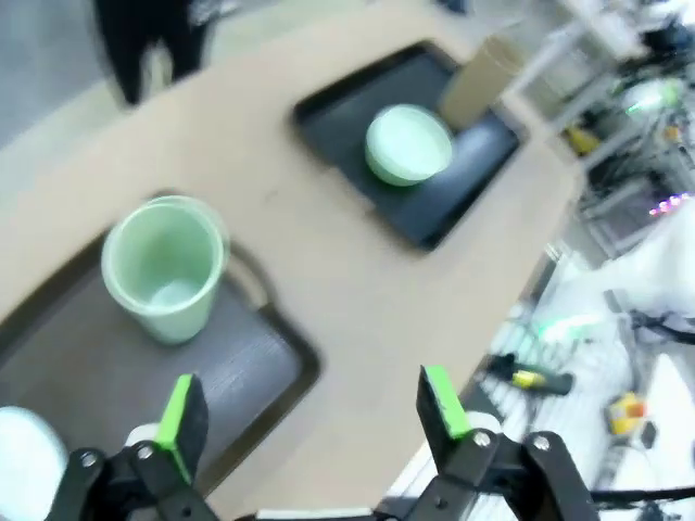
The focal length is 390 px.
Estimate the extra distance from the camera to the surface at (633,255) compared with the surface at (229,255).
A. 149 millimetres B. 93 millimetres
A.
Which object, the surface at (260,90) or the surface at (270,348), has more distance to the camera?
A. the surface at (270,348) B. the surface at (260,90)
B.
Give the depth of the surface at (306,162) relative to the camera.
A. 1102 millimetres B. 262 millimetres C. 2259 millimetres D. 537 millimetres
D.
